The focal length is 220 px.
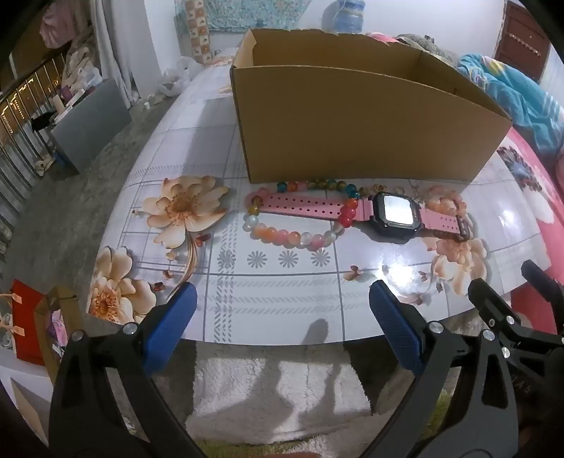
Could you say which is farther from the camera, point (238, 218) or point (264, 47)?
point (264, 47)

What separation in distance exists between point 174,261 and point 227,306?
0.059m

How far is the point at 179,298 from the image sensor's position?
0.090 meters

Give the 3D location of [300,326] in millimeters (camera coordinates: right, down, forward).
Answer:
(11, 71, 140)

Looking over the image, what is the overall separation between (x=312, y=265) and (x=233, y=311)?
6.9 centimetres

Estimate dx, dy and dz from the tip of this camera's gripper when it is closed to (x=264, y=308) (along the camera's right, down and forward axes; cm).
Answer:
(-1.4, 2.5, 1.6)

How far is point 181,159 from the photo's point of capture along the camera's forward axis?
22.3cm

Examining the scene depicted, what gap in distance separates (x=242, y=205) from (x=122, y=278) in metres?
0.131

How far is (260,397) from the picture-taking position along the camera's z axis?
0.117m

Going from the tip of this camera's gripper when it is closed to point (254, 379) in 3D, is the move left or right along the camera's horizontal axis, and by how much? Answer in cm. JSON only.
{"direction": "left", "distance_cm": 2.1}

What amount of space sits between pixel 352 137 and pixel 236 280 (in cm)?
14.5

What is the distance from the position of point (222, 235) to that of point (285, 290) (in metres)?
0.070

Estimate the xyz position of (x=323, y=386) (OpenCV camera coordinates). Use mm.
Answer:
(28, 115, 120)

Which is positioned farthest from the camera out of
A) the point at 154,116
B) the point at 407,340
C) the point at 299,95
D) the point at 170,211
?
the point at 154,116

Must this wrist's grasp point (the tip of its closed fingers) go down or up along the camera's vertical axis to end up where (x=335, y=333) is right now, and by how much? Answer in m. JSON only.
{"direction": "down", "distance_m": 0.043}

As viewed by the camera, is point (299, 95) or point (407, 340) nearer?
point (407, 340)

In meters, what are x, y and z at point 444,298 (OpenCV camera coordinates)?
(0.140, 0.065, 0.142)

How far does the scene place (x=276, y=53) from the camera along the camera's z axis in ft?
0.829

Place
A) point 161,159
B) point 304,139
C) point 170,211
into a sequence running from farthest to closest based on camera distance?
point 161,159 > point 170,211 > point 304,139

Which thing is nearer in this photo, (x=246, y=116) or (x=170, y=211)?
(x=246, y=116)

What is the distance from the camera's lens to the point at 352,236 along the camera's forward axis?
0.578 feet

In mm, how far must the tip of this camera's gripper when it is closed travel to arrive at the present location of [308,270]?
37

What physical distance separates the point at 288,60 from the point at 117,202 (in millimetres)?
312

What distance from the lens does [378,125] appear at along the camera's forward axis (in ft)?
0.480

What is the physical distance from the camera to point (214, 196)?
0.647 feet

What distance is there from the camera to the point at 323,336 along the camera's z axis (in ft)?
0.444

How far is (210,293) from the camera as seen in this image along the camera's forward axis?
15.1cm
